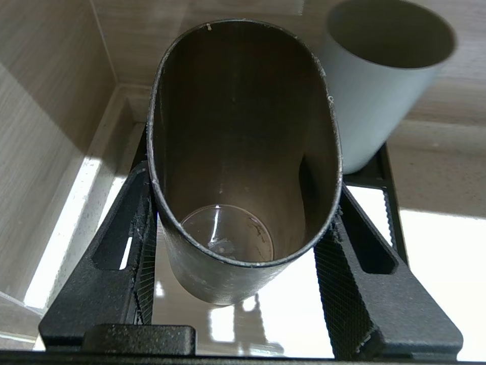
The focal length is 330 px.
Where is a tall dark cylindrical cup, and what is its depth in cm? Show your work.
Location: (388, 42)
Opposite edges: (323, 40), (410, 109)
Size in pixels = √((410 - 323)² + (109 - 40)²) = 111 px
Actual size ≈ 7.1 cm
Depth = focal length · actual size / size in pixels = 330 · 7.1 / 111 = 21.1 cm
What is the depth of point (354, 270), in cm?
7.0
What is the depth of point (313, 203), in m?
0.098
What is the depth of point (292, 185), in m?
0.118
